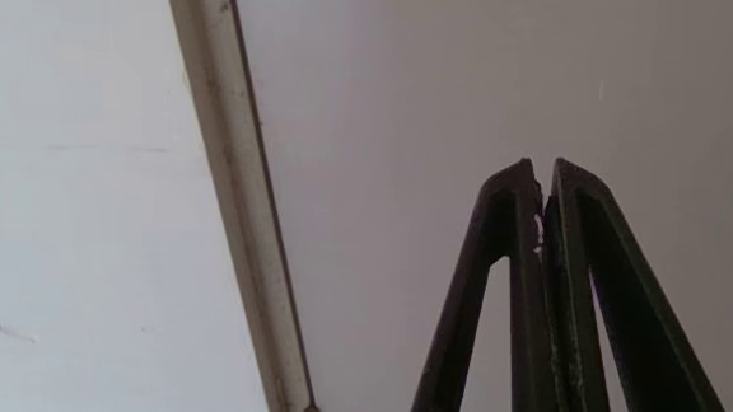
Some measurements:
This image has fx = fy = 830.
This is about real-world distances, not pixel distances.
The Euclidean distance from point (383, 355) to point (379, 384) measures 4.1 cm.
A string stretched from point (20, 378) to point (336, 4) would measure 51.5 cm.
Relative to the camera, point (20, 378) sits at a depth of 85.3 cm.
